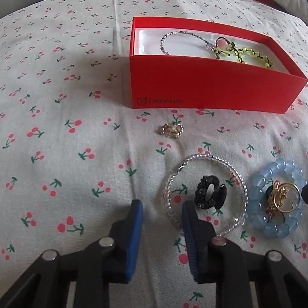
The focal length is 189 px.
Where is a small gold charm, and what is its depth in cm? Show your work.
Position in the image: (172, 129)
Edge pixels: (160, 129), (182, 131)
Size in the image = √((182 - 160)² + (131 - 129)²) = 22 px
Real size ≈ 1.8 cm
Depth = focal length × real size / size in the image = 189 × 1.8 / 22 = 15.5 cm
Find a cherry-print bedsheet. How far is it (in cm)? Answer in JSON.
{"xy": [31, 119], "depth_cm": 14.2}
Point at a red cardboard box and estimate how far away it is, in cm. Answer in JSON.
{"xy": [212, 88], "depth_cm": 15.3}
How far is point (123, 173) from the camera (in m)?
0.13
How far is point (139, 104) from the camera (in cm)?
16.3
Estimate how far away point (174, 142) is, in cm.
14.9
